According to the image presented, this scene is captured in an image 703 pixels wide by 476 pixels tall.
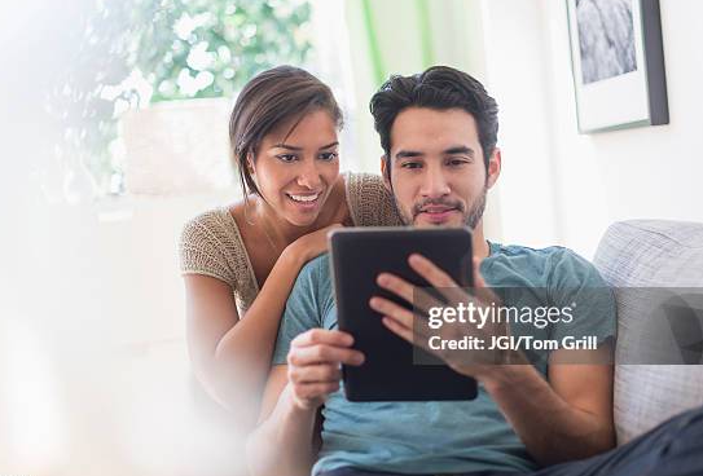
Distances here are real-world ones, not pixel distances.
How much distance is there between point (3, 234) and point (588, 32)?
212 centimetres

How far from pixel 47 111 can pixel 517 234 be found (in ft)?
6.42

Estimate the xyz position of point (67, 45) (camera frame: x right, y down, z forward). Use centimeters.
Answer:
(-116, -79, 389)

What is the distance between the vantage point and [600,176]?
2.72 meters

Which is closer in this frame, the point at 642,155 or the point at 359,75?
the point at 642,155

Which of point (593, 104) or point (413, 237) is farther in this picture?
point (593, 104)

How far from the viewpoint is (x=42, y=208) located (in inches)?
145

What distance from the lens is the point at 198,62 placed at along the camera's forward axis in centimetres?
440

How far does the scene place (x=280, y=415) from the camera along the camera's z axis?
4.97ft

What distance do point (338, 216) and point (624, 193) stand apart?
2.86 ft

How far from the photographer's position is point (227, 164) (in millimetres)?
3838

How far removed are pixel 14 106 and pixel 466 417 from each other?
8.94 feet

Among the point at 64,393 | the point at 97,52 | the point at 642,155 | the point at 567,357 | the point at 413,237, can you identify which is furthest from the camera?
the point at 97,52

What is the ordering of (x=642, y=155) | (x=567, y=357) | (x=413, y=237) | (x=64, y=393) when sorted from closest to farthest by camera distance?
(x=413, y=237) < (x=567, y=357) < (x=642, y=155) < (x=64, y=393)

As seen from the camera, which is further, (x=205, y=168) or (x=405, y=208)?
(x=205, y=168)

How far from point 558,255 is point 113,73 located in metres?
2.93

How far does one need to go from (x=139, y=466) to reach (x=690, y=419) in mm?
1809

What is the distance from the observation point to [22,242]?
11.5 ft

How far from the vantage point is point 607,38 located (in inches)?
98.0

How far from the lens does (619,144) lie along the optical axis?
2.53 metres

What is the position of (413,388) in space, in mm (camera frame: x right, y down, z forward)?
(85, 208, 1311)

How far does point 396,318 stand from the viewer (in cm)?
126

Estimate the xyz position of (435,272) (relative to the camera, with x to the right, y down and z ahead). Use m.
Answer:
(0.11, 0.04, 1.23)
